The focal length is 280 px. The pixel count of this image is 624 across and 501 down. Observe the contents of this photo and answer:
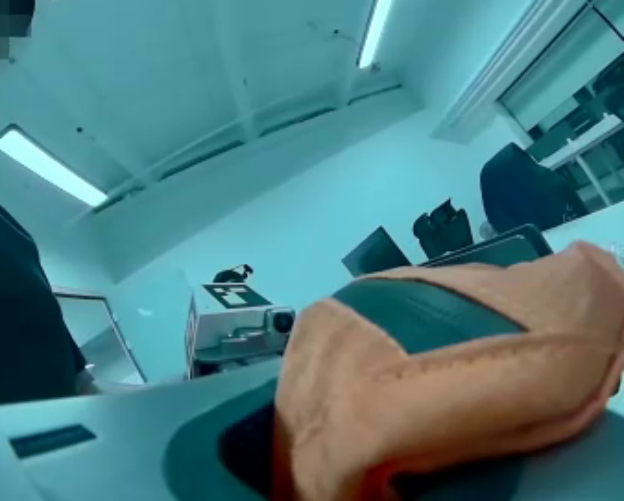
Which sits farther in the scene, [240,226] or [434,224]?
[240,226]

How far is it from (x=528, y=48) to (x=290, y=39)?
2.69 m

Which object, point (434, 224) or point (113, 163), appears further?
point (113, 163)

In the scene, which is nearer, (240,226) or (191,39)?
(191,39)

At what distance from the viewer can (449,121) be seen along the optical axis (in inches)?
130.39

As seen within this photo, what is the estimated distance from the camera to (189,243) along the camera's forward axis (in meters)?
3.23

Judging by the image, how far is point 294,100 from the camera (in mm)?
3455

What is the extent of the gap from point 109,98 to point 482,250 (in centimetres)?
304.1

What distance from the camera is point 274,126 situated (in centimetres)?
363.8

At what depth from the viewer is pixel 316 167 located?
3.47 metres

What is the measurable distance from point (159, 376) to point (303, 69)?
391.6cm

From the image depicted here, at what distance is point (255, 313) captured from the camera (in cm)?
23.3

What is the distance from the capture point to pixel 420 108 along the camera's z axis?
3774mm

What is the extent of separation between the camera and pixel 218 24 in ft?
6.04

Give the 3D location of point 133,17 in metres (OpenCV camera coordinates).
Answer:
(-1.433, -1.689, 1.528)

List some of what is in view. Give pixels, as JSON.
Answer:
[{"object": "backpack", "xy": [473, 363]}]

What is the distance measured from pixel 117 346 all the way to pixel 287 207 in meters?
2.47

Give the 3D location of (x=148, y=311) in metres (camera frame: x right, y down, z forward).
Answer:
(-1.857, 0.724, 3.025)
